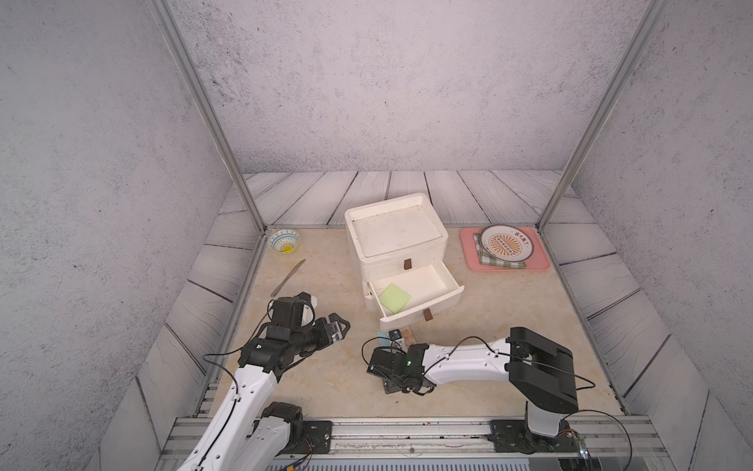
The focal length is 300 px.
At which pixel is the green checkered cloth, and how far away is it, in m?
(484, 258), 1.104 m
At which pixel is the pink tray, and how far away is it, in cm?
(539, 260), 111.2 cm
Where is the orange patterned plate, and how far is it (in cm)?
(508, 243), 116.0 cm
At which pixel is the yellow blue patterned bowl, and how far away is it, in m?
(283, 241), 1.170 m
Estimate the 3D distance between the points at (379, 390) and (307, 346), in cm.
28.1
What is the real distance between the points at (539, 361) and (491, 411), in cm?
38.2
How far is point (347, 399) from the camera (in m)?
0.807
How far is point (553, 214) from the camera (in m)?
1.199
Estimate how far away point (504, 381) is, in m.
0.494
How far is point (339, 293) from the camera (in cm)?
103.6
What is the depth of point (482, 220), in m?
1.269
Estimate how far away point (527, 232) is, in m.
1.194
